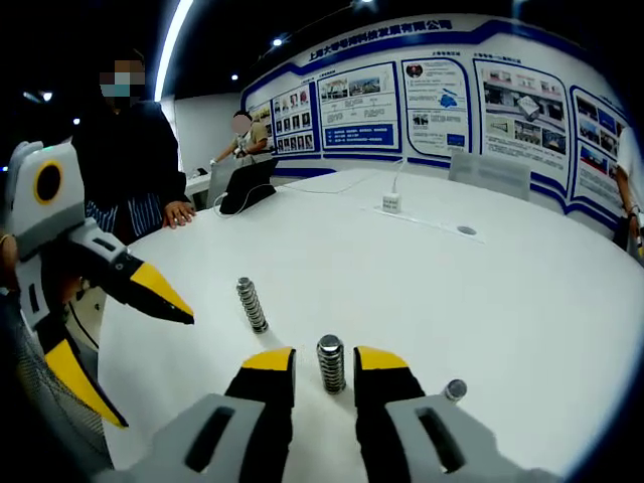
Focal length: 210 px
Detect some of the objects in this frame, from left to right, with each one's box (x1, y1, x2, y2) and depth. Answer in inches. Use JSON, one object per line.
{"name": "grey chair", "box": [205, 157, 236, 209], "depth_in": 48.7}
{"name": "black laptop", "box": [219, 160, 278, 214], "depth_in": 23.7}
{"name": "metal spring", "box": [236, 278, 269, 333], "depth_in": 6.4}
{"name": "metal spring", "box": [317, 334, 346, 394], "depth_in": 4.1}
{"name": "white power adapter", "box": [382, 192, 401, 213], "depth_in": 16.8}

